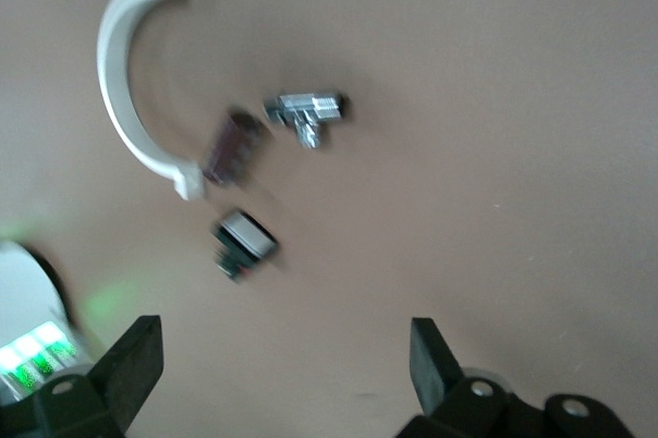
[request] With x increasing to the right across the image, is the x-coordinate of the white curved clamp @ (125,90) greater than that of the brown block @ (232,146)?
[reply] no
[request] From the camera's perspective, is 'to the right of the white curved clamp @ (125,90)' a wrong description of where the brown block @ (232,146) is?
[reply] no
